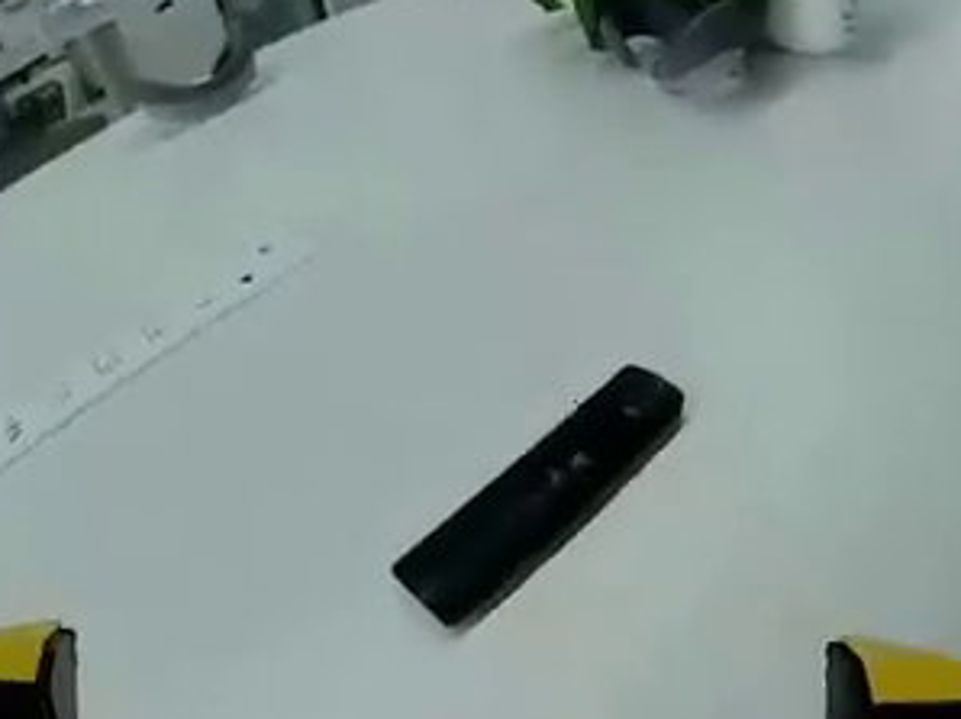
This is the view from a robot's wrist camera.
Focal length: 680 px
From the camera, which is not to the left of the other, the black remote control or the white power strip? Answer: the black remote control
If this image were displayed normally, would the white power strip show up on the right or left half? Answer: left
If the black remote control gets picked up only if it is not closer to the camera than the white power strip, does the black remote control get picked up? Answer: no
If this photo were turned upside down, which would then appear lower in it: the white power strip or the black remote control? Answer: the white power strip
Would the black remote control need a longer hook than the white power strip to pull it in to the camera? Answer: no
